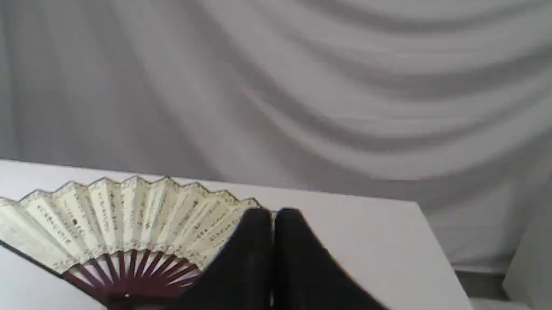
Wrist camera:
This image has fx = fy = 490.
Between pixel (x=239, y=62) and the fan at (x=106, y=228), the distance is 0.92 meters.
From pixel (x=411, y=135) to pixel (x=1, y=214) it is 1.31 meters.
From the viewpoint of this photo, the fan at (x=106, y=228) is 0.77 meters away.
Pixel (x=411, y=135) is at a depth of 1.71 meters.
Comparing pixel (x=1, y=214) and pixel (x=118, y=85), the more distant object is pixel (x=118, y=85).
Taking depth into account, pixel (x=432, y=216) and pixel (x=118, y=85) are 1.23 meters apart.
